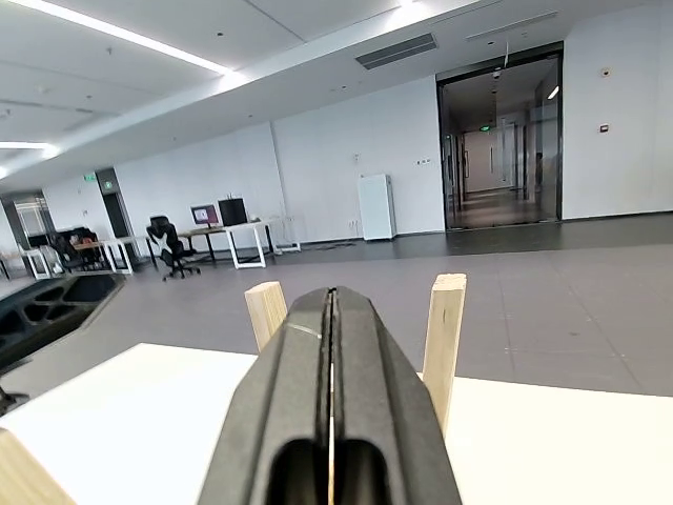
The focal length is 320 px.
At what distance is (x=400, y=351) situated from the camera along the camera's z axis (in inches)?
2.71

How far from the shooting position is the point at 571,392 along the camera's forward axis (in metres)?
0.389

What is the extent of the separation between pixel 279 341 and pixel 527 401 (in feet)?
1.404

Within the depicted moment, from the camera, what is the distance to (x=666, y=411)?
33.1 centimetres

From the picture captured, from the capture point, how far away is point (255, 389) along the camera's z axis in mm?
62

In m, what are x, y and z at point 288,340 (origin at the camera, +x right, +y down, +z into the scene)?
(-0.010, 0.015, 0.069)

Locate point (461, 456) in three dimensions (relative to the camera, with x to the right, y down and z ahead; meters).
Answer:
(0.132, 0.193, 0.336)

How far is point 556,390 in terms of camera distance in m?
0.397

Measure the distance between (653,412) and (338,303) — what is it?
446mm

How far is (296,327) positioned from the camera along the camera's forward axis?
7.2 cm

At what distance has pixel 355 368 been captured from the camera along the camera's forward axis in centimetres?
6.3

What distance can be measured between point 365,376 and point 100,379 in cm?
79.7

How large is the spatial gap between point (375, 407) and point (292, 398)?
0.051 feet

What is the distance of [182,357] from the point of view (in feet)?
2.245

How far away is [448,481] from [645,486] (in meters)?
0.361

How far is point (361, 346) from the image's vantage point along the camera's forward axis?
0.221 feet

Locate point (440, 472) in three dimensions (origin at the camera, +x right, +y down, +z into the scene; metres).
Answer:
(0.018, 0.033, 0.053)
